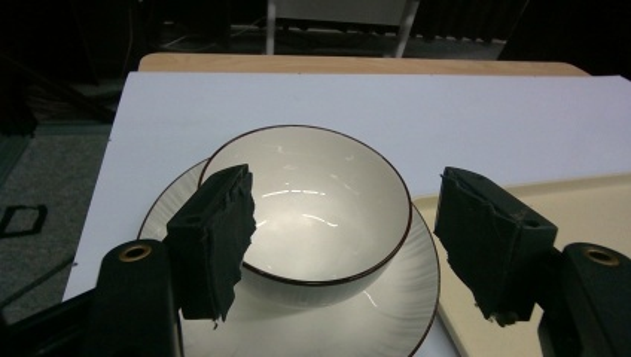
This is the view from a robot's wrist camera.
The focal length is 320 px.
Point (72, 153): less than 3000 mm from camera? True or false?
True.
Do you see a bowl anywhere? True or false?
True.
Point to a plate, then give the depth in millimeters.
(387, 313), 190 mm
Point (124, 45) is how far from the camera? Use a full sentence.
Point (124, 45) is at a depth of 1206 mm.
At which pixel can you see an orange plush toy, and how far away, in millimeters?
I don't see any orange plush toy in this image.
